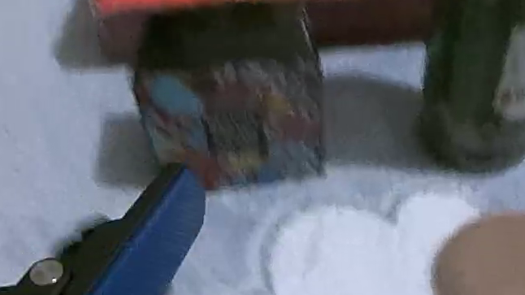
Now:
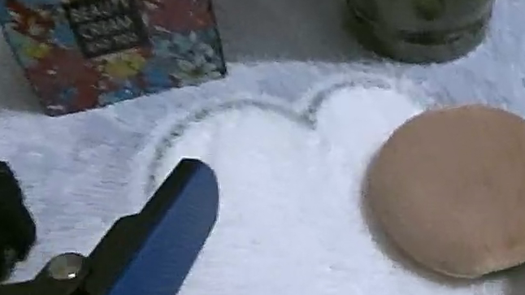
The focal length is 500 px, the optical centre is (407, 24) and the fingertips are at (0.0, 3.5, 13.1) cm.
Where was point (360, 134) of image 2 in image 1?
[431, 230]
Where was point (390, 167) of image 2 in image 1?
[453, 256]
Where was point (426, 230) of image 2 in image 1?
out of view
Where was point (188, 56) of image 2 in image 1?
[296, 160]
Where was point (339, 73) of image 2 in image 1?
[414, 180]
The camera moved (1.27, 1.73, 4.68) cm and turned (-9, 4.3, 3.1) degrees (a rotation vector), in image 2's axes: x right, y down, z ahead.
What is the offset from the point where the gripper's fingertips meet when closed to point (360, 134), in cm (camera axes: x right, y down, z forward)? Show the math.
In image 1: (431, 230)
Lens distortion: significant, but it mostly cancels in the depth
Without the rotation = (431, 230) rotated by (9, -4.3, -3.1) degrees = (402, 142)
Shift in x = 402 - 360 = 42 px
Pixels from centre = 402 - 407 = -5 px
Depth = (focal length * move right - pixels from centre * move ahead) / shift = (500 * 1.27 - (-5) * 4.68) / 42 = (635 - (-23.4)) / 42 = 658.4 / 42 = 15.7 cm
Right of the camera = (x - centre x) * depth / focal length = (360 - 407) * 15.7 / 500 = -1.5 cm
Down from the camera = (y - centre y) * depth / focal length = (134 - 24) * 15.7 / 500 = 3.5 cm
From the fingertips = (right, down, depth) - fingertips = (-1.5, 3.5, 15.7) - (0.0, 3.5, 13.1) = (-1.5, 0.0, 2.6) cm
Between the fingers? no
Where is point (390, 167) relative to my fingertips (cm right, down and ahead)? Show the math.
In image 1: (453, 256)
Lens distortion: too large to triangulate
Depth by eye ~ 13.2 cm
Right of the camera = (x - centre x) * depth / focal length = (390 - 407) * 13.2 / 500 = -0.4 cm
Down from the camera = (y - centre y) * depth / focal length = (167 - 24) * 13.2 / 500 = 3.8 cm
From the fingertips = (right, down, depth) - fingertips = (-0.4, 3.8, 13.2) - (0.0, 3.5, 13.1) = (-0.4, 0.3, 0.1) cm
Between the fingers? yes
